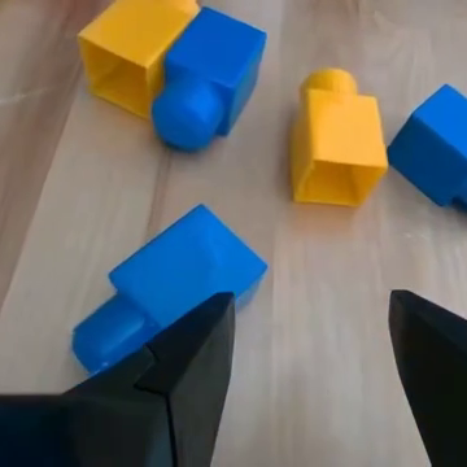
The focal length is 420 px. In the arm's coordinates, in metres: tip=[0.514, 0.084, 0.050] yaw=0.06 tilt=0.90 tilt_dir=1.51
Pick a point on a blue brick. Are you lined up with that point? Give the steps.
Blue brick: at (170, 292)
Where the gripper would land, going straight down: (278, 357)
Error right in the image ≈ -0.038 m
Error up in the image ≈ 0.009 m
Image right, in the arm's axes = (cos(yaw), sin(yaw)) = (cos(0.06), sin(0.06)) = (0.998, 0.060)
Image up, in the arm's axes = (-sin(yaw), cos(yaw)) = (-0.060, 0.998)
Move = error right · image right + error up · image up = -0.038 · (0.998, 0.060) + 0.009 · (-0.060, 0.998) = (-0.038, 0.007) m
New position = tip + move = (0.514, 0.084) + (-0.038, 0.007) = (0.476, 0.091) m
Length of the move = √((-0.038)² + 0.007²) = 0.039 m
Lined up (within 0.02 m)? 0.039 ≥ 0.02, so no
